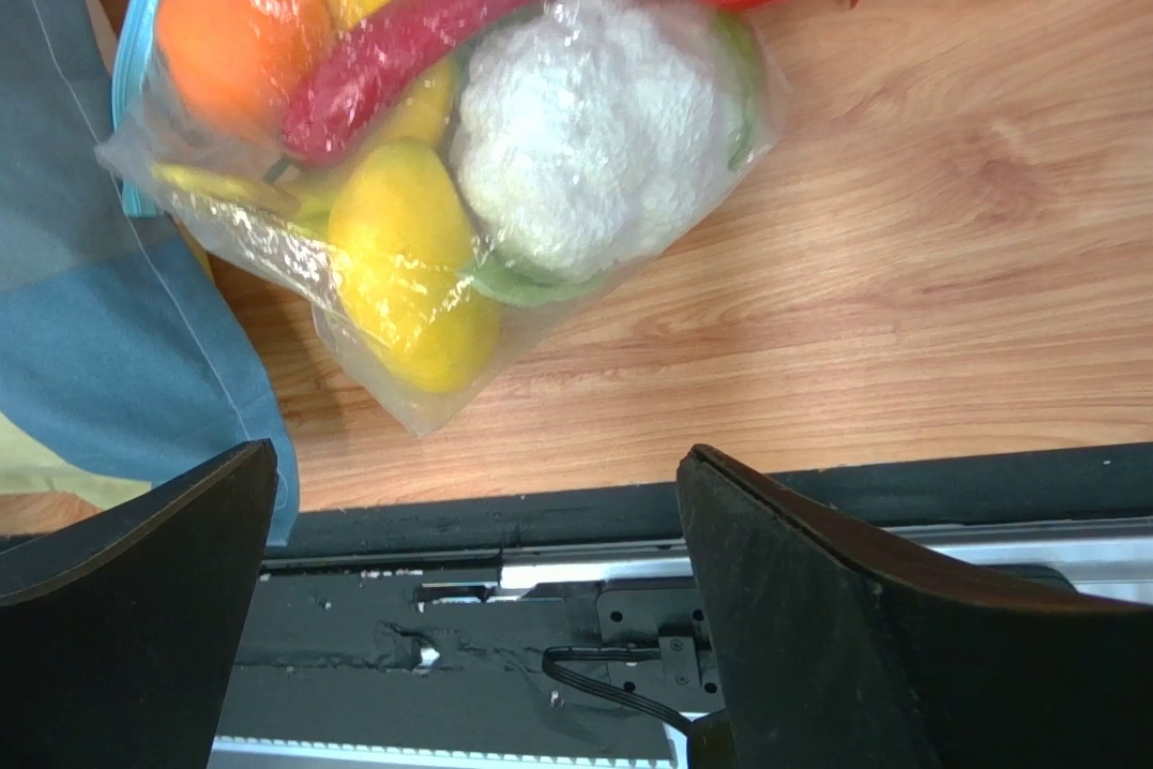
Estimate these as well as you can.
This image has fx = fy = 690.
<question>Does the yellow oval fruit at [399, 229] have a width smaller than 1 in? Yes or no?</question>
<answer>no</answer>
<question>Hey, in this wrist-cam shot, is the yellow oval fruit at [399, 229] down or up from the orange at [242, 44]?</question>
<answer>down</answer>
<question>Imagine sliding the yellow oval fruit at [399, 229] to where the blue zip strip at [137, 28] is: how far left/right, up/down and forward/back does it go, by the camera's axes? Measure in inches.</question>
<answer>4.3 in to the left / 3.5 in up / 1.2 in forward</answer>
